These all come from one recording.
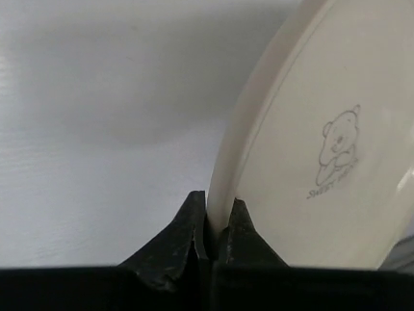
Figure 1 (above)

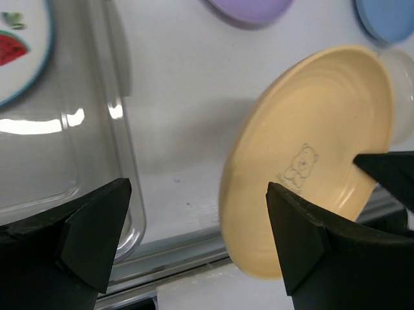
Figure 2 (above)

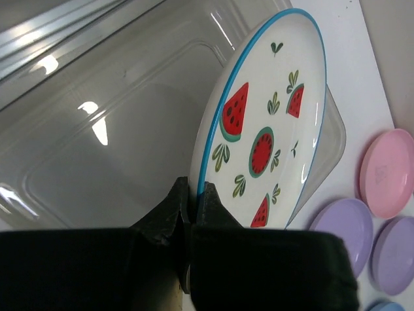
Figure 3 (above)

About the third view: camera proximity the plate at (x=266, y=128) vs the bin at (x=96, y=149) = plate
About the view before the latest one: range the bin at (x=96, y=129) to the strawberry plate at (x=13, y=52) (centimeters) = 11.6
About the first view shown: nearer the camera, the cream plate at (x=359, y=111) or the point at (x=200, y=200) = point at (x=200, y=200)
